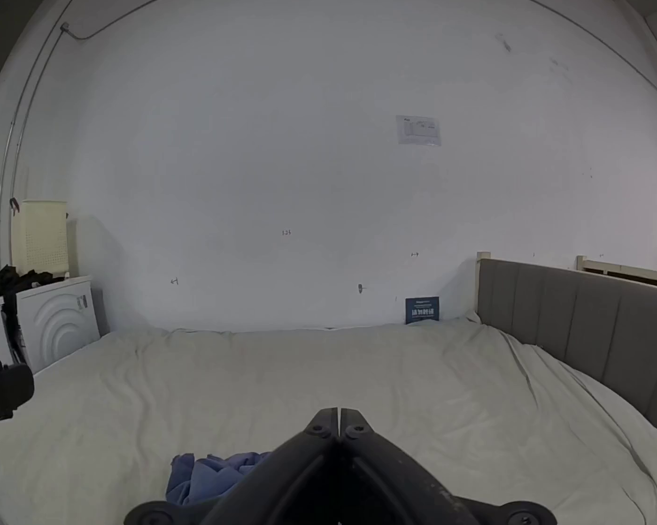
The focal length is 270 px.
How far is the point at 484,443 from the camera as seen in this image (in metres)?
0.367

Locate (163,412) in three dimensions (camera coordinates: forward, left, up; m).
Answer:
(0.513, 0.422, -0.357)

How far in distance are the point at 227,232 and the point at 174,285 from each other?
42.1 centimetres

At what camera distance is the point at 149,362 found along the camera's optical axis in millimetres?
804

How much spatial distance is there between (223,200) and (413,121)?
1.027 m

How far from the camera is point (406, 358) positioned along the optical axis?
80.2cm

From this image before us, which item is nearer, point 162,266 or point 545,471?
point 545,471

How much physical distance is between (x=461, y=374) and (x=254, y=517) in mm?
763

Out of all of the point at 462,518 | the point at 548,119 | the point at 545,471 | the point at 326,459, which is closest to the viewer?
the point at 462,518

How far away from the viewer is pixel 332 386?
0.663 m

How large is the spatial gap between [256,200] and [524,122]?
5.248 ft

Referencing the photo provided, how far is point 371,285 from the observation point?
4.130 ft

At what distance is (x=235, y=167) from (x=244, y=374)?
0.984 m

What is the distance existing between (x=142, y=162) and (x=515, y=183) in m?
2.112

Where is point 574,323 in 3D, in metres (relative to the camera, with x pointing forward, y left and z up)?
(0.504, -0.670, -0.144)

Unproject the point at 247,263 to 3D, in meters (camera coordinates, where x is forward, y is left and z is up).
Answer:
(1.272, 0.398, 0.001)

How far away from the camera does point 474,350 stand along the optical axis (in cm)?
78.0

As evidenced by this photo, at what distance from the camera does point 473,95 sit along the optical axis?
118.1 centimetres

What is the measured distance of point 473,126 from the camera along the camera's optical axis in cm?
119.6

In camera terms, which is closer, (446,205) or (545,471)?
(545,471)

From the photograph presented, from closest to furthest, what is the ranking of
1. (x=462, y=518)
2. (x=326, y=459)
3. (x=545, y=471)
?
(x=462, y=518) → (x=326, y=459) → (x=545, y=471)

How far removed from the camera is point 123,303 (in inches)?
51.63
